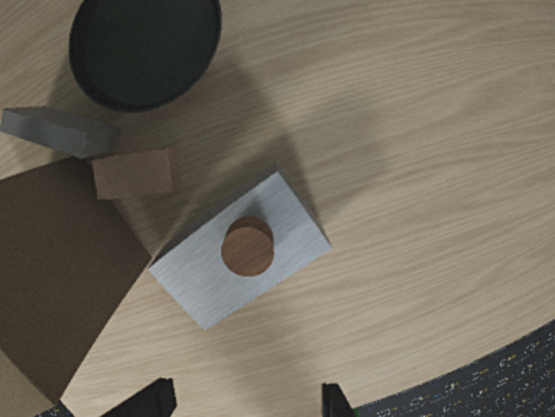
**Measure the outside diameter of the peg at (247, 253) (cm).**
3.3 cm

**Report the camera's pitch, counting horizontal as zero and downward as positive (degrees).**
74 degrees

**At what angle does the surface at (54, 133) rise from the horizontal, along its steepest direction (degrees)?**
1 degree

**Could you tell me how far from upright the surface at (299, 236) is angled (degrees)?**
90 degrees

